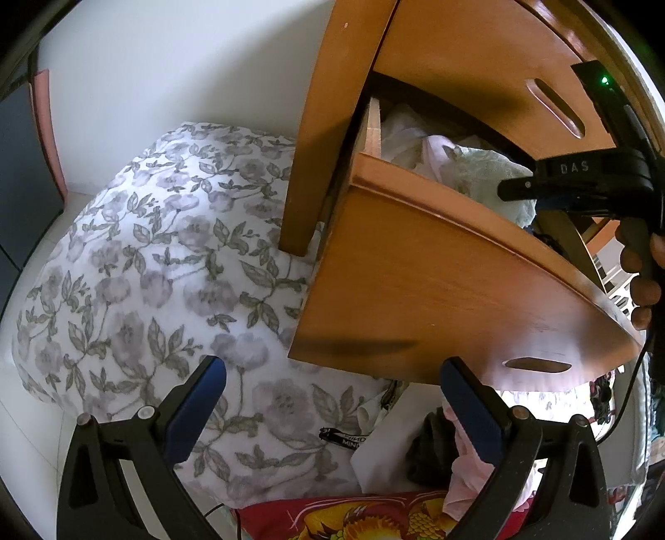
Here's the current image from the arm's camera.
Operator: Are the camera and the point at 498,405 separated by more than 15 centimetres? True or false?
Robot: false
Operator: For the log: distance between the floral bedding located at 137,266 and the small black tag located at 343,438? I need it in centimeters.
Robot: 35.2 centimetres
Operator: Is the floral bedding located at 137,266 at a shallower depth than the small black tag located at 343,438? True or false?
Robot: false
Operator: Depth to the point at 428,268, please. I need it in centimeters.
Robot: 7.5 centimetres
